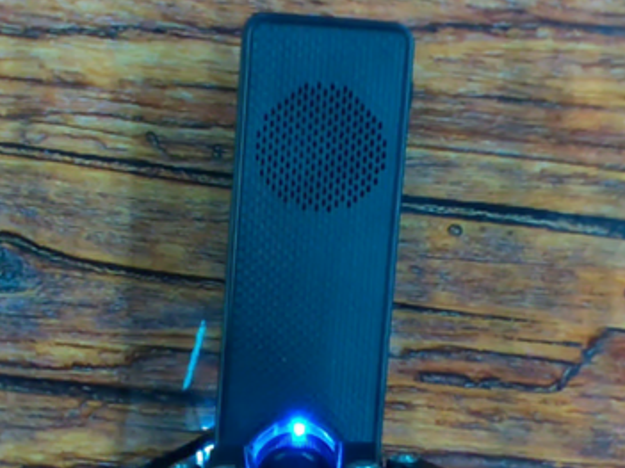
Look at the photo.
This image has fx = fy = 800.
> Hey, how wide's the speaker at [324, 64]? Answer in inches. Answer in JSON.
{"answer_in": 2}
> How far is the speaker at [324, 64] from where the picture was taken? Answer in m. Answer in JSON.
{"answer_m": 0.27}
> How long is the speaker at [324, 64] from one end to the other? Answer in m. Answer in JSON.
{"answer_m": 0.14}
